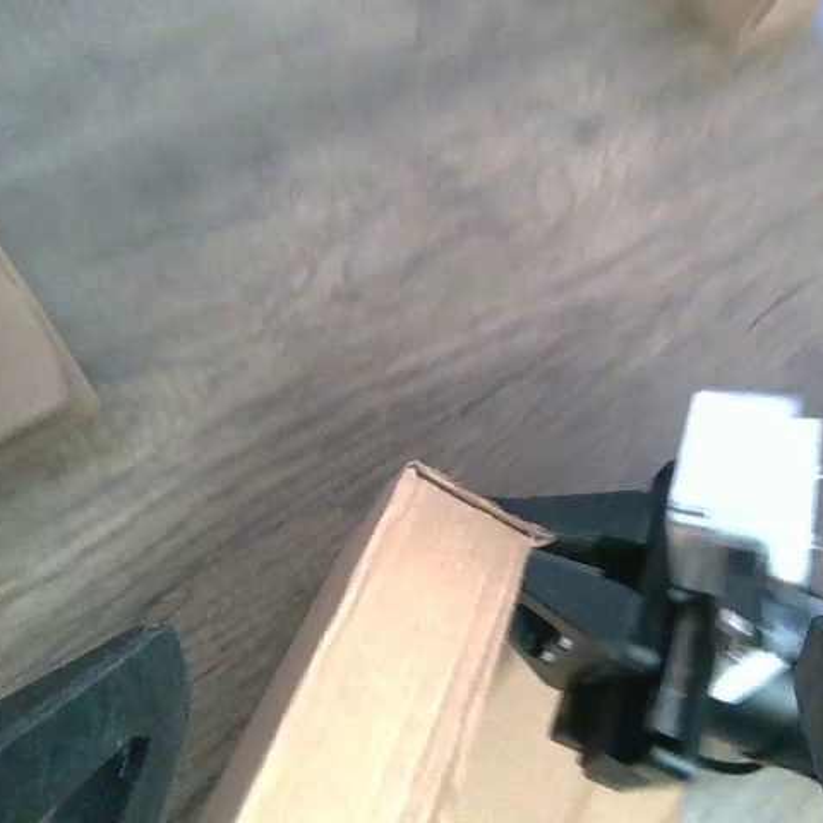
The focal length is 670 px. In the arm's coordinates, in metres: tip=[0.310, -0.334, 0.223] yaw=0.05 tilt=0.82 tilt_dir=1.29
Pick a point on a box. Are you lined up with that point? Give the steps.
Box: at (384, 720)
Spot straight below the gripper: (377, 654)
Error right in the image ≈ 0.002 m
Error up in the image ≈ -0.016 m
Image right, in the arm's axes = (cos(yaw), sin(yaw)) = (cos(0.05), sin(0.05)) = (0.999, 0.050)
Image up, in the arm's axes = (-sin(yaw), cos(yaw)) = (-0.050, 0.999)
Move = error right · image right + error up · image up = 0.002 · (0.999, 0.050) + (-0.016) · (-0.050, 0.999) = (0.003, -0.016) m
Goal = tip + move = (0.310, -0.334) + (0.003, -0.016) = (0.313, -0.350) m
Distance to move = √(0.003² + (-0.016)²) = 0.016 m
Lined up (within 0.02 m)? 0.016 < 0.02, so yes
